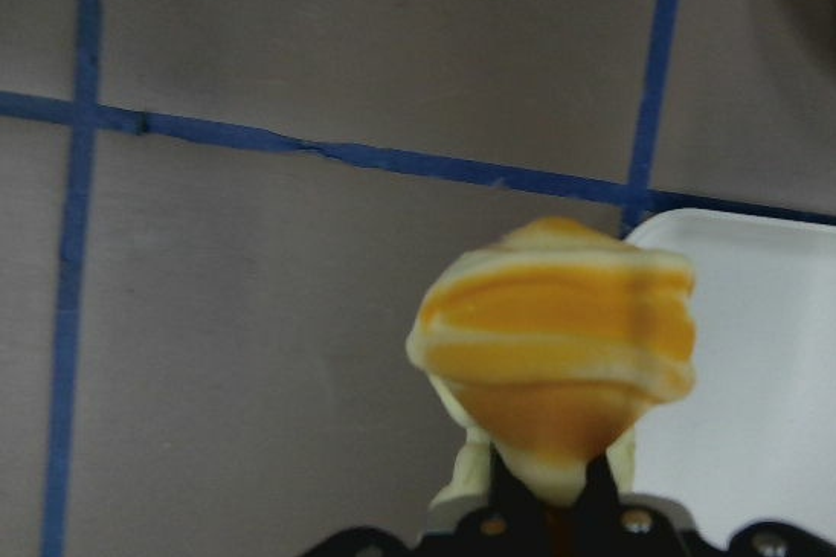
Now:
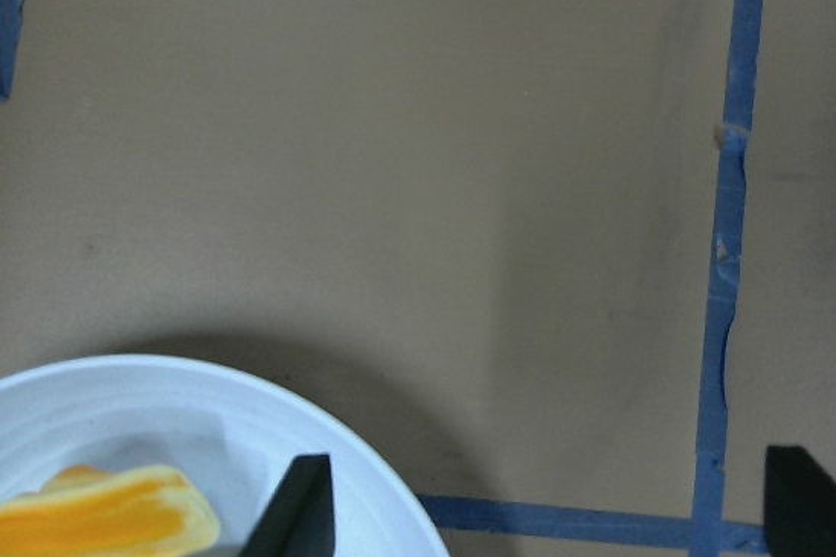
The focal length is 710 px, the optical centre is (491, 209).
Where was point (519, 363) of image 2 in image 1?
out of view
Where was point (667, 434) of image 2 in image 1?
[51, 32]
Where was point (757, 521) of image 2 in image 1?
[129, 107]
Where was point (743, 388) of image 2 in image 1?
out of view
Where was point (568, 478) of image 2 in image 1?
out of view
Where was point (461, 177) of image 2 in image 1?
out of view
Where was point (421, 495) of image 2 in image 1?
out of view
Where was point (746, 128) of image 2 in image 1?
out of view
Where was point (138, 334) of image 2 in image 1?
out of view
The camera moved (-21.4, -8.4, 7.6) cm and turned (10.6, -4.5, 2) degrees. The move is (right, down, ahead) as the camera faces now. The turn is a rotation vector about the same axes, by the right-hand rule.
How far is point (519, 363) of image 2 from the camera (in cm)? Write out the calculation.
Match in image 1: out of view, so can't triangulate
Estimated depth ≈ 23.2 cm
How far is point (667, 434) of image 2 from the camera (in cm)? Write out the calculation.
Match in image 1: (51, 32)
Lens distortion: small
Corrected for the turn = (51, 32) rotated by (-10.6, 4.5, -2) degrees = (131, 185)
Disparity in x = 131 - 667 = -536 px
Pixels from centre = 131 - 491 = -360 px
Depth = (focal length · move right - pixels from centre · move ahead) / disparity = (710 · (-21.4) - (-360) · 7.6) / (-536) = (-15194 - (-2736)) / (-536) = -12458 / (-536) = 23.2 cm
